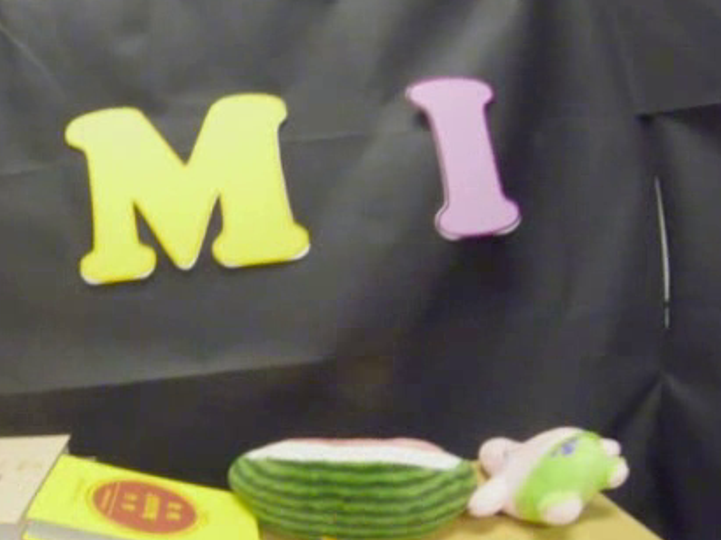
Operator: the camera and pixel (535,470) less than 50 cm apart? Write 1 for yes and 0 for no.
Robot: 0
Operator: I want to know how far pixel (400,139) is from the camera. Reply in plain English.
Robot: Relative to the camera, pixel (400,139) sits at a depth of 95.0 cm.
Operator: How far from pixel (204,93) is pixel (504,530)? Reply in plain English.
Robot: The 3D distance between pixel (504,530) and pixel (204,93) comes to 85.7 cm.
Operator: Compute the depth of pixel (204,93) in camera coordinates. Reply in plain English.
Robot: The camera sees pixel (204,93) at a depth of 88.0 cm.
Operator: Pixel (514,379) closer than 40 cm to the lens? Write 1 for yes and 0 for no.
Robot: 0
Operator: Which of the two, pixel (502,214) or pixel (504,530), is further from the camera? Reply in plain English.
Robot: Of pixel (502,214) and pixel (504,530), the more remote from the camera is pixel (502,214).
